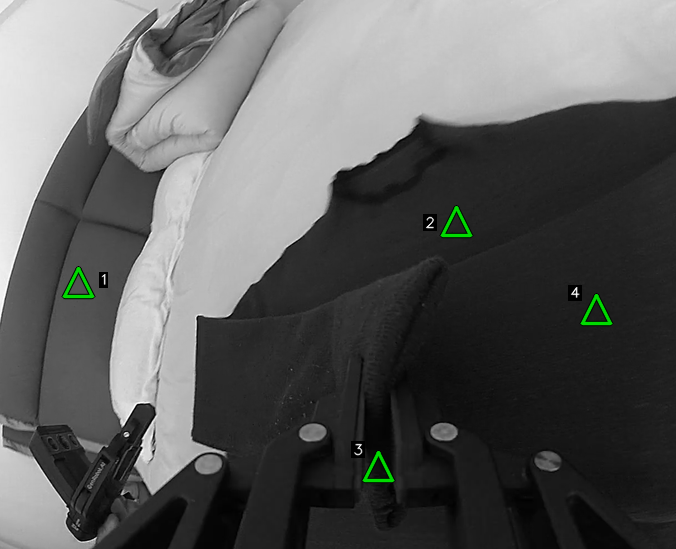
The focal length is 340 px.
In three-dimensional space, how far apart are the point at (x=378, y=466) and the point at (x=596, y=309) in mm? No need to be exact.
104
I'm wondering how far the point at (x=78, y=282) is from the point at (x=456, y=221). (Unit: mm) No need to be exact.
1390
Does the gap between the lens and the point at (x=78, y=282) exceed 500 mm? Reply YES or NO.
YES
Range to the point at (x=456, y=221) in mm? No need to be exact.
190
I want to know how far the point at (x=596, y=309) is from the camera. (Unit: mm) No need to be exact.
109
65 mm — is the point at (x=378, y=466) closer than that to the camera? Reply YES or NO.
NO
